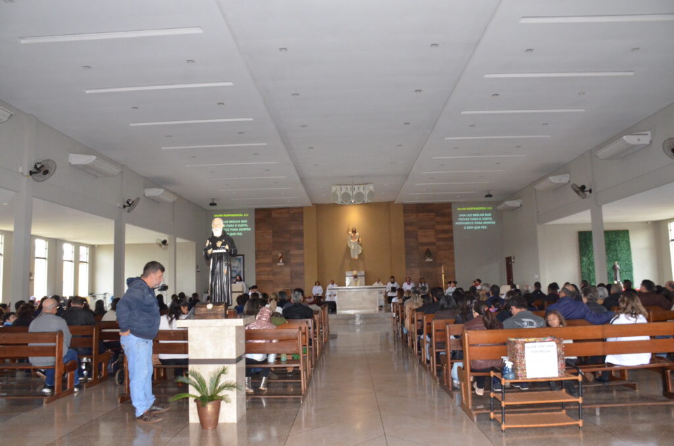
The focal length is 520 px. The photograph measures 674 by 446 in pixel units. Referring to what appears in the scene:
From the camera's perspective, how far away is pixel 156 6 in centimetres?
552

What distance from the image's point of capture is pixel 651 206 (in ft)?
41.1

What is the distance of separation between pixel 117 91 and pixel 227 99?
1613 mm

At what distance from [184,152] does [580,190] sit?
9154 millimetres

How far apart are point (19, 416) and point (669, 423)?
5.51 metres

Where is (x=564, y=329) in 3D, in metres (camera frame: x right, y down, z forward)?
(1.95, 0.91, 4.49)

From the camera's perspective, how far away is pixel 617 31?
6.37 meters

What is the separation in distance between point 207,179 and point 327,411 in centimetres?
1050

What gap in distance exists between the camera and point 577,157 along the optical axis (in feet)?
42.3

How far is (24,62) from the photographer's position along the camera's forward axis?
6.78 metres

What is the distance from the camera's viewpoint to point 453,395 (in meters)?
5.08

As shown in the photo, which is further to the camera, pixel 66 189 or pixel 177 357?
pixel 66 189

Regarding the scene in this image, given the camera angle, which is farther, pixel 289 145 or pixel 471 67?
pixel 289 145

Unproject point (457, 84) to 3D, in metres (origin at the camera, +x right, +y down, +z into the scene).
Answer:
(1.83, -2.11, 7.99)

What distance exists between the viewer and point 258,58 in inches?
279

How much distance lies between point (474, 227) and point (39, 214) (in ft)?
46.0

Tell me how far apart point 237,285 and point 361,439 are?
13771mm

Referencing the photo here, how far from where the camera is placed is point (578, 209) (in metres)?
12.8

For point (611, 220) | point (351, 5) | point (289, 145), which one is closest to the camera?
point (351, 5)

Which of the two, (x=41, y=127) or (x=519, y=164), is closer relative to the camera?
(x=41, y=127)

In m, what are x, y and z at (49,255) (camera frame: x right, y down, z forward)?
(-8.96, 1.02, 16.36)

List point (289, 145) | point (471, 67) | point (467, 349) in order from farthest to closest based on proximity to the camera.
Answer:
1. point (289, 145)
2. point (471, 67)
3. point (467, 349)

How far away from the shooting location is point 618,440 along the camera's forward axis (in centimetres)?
367
